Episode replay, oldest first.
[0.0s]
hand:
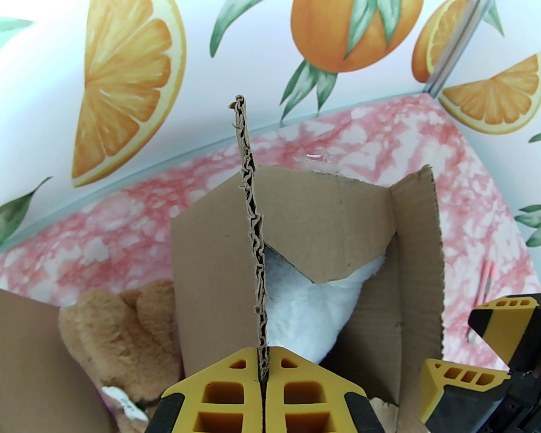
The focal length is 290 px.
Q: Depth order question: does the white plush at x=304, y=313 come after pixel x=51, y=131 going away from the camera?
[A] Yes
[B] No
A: [B] No
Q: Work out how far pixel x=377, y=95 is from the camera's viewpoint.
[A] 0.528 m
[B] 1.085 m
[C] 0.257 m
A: [A] 0.528 m
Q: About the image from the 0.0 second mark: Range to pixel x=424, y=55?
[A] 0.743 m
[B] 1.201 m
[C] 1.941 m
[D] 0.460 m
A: [D] 0.460 m
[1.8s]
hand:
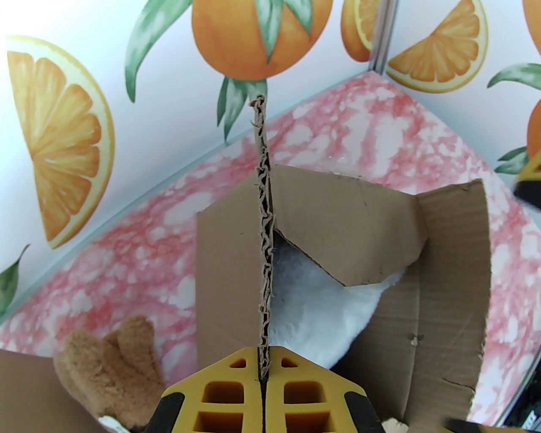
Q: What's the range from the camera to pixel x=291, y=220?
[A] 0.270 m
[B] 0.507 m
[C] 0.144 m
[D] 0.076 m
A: [C] 0.144 m
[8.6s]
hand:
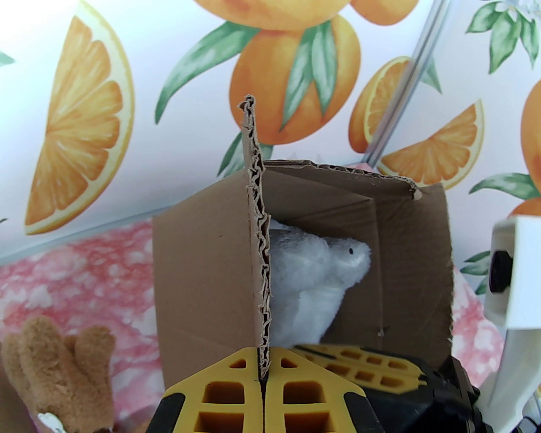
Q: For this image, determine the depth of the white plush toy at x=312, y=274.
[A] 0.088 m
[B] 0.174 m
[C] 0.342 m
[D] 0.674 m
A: [B] 0.174 m
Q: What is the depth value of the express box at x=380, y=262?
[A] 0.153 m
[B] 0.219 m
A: [B] 0.219 m
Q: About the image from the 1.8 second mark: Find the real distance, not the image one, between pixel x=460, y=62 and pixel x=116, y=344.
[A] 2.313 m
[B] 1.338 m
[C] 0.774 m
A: [C] 0.774 m
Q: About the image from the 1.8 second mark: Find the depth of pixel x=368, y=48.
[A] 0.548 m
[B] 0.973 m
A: [A] 0.548 m
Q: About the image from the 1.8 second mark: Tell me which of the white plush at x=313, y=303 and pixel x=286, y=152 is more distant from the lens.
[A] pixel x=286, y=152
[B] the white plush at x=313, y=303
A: [A] pixel x=286, y=152
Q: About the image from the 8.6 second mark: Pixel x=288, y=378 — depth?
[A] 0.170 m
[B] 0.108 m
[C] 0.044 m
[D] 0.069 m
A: [D] 0.069 m
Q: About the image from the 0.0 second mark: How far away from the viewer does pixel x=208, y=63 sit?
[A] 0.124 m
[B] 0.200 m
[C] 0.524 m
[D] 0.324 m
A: [D] 0.324 m
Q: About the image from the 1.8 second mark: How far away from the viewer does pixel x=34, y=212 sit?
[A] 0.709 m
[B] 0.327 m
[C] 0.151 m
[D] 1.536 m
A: [B] 0.327 m
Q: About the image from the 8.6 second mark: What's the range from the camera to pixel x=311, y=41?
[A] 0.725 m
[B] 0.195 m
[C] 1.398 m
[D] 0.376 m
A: [D] 0.376 m
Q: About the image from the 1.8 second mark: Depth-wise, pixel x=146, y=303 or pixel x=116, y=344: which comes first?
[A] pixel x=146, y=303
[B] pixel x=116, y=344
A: [B] pixel x=116, y=344
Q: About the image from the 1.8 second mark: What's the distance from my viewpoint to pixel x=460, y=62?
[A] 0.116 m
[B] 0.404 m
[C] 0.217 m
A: [B] 0.404 m
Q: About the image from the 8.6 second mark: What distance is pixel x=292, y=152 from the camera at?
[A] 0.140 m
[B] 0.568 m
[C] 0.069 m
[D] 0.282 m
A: [B] 0.568 m
